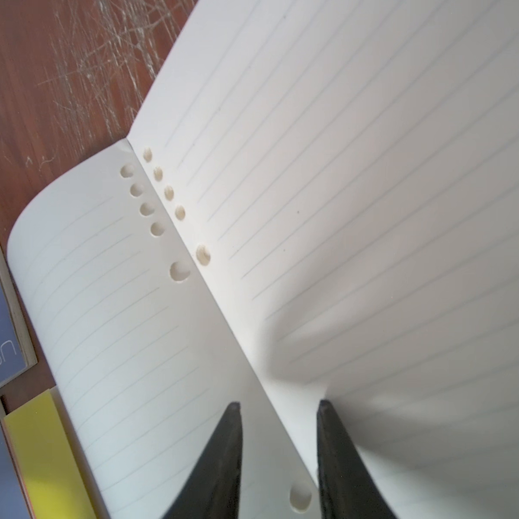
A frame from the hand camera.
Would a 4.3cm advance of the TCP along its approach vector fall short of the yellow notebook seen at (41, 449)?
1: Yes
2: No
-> 1: Yes
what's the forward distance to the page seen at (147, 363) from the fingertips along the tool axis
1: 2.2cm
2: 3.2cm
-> 1: 2.2cm
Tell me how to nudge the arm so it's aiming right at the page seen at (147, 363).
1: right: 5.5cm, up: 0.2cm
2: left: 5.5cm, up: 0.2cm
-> 2: left: 5.5cm, up: 0.2cm
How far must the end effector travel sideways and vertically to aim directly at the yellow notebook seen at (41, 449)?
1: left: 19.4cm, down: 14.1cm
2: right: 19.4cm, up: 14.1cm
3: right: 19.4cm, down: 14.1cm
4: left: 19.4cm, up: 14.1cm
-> 1: left: 19.4cm, down: 14.1cm
